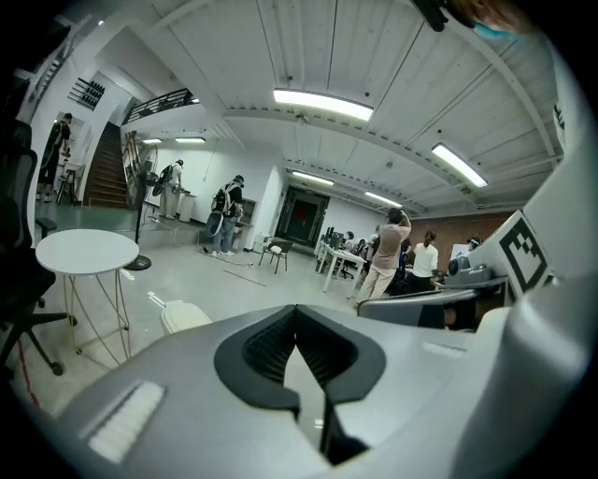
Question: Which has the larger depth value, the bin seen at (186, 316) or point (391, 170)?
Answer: point (391, 170)

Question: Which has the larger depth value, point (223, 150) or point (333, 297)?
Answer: point (223, 150)

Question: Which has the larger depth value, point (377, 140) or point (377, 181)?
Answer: point (377, 181)

